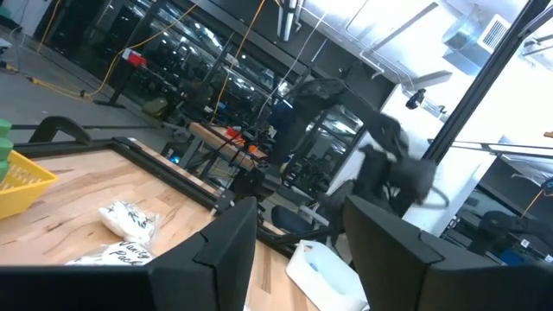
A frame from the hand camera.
(1) Distance the end effector must still advance to draw level with the yellow basket at (x=33, y=174) (inches)? Just the number.
Solution: 9.4
(2) By how much, and which way, is the yellow basket at (x=33, y=174) off to the side of the gripper (inches)?
Solution: 13.1 left
